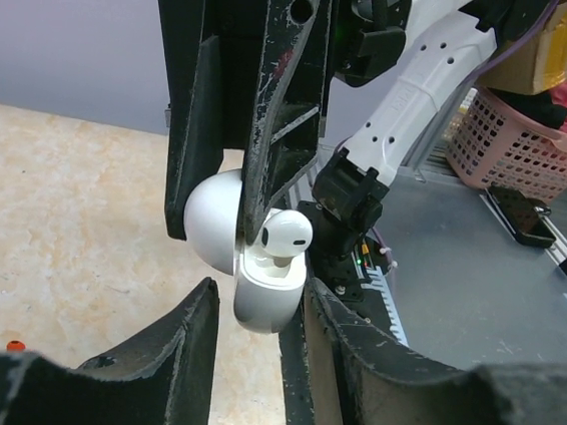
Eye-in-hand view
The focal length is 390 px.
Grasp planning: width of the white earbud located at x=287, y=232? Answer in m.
Roughly 0.016 m.
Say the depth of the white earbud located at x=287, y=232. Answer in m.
I'd say 0.119 m.
